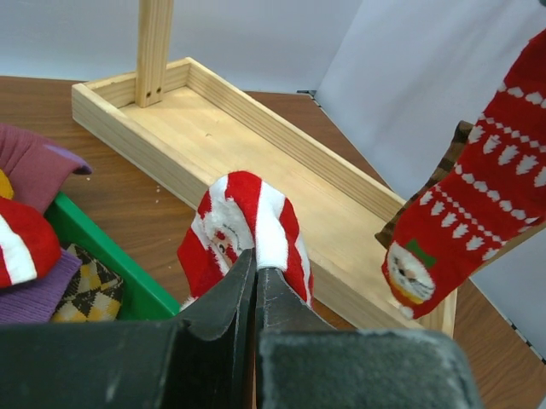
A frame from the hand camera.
Input: Under 0.8 metres from the camera, pixel (505, 383)? (Y/N)
Output: Y
Input: which is nearer, pixel (348, 154) or pixel (514, 41)
Output: pixel (514, 41)
Input: Estimate how far pixel (514, 41) lies from pixel (146, 245) in the physical scene.
Output: 0.617 metres
Input: Okay, pixel (146, 245) versus pixel (284, 108): which one's closer to the camera?
Output: pixel (146, 245)
Input: Where along the depth axis is pixel (261, 189), counting from the camera?
Output: 0.164 metres
Input: Calculate the distance from pixel (284, 108) to pixel (348, 154).
Output: 0.170 metres
Input: depth of pixel (182, 216)
Output: 0.421 metres
Input: What distance separates pixel (261, 189) from pixel (182, 216)?
Output: 0.282 metres
